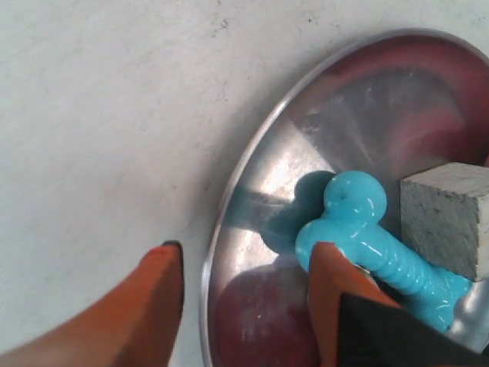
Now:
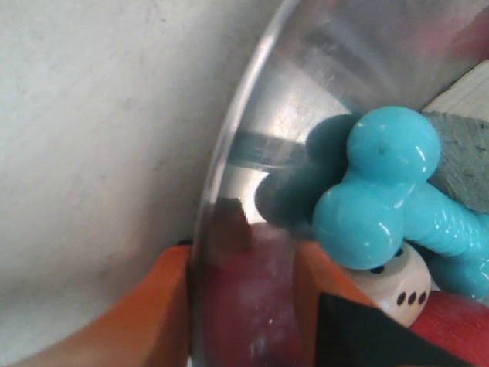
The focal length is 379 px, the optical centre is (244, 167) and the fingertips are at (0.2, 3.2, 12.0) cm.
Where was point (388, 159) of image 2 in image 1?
[348, 203]
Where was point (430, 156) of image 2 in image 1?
[378, 205]
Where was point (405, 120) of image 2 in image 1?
[364, 180]
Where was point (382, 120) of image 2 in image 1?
[349, 178]
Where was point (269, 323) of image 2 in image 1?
[258, 318]
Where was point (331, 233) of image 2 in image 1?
[305, 253]
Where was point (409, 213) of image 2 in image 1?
[363, 245]
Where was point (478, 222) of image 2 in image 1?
[432, 271]
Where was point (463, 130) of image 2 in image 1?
[426, 196]
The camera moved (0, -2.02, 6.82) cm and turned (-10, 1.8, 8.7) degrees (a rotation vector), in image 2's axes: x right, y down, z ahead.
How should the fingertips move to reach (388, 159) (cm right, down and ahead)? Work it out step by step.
Match in image 1: (348, 203)
Lens distortion: small
With the camera's turn undone = (348, 203) rotated by (10, -1.8, -8.7) degrees = (335, 122)
Disparity in x = 335 - 388 = -53 px
Pixels from centre = 335 - 244 = 91 px
Depth = (focal length * move right - pixels from centre * move ahead) / disparity = (379 * 0 - 91 * 6.82) / (-53) = (0 - 620.62) / (-53) = -620.62 / (-53) = 11.7 cm
Right of the camera = (x - centre x) * depth / focal length = (388 - 244) * 11.7 / 379 = 4.4 cm
Down from the camera = (y - centre y) * depth / focal length = (159 - 167) * 11.7 / 379 = -0.2 cm
From the fingertips = (right, down, depth) - fingertips = (4.4, -0.2, 11.7) - (0.2, 3.2, 12.0) = (4.2, -3.4, -0.3) cm
Is that point where the fingertips would close? no
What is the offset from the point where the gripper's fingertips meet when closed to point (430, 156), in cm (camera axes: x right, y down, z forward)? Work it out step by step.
Match in image 1: (378, 205)
Lens distortion: small
With the camera's turn undone = (378, 205) rotated by (10, -1.8, -8.7) degrees = (364, 119)
Disparity in x = 364 - 430 = -66 px
Pixels from centre = 364 - 244 = 120 px
Depth = (focal length * move right - pixels from centre * move ahead) / disparity = (379 * 0 - 120 * 6.82) / (-66) = (0 - 818.4) / (-66) = -818.4 / (-66) = 12.4 cm
Right of the camera = (x - centre x) * depth / focal length = (430 - 244) * 12.4 / 379 = 6.1 cm
Down from the camera = (y - centre y) * depth / focal length = (156 - 167) * 12.4 / 379 = -0.4 cm
From the fingertips = (right, down, depth) - fingertips = (6.1, -0.4, 12.4) - (0.2, 3.2, 12.0) = (5.9, -3.6, 0.4) cm
Is that point where the fingertips would close? no
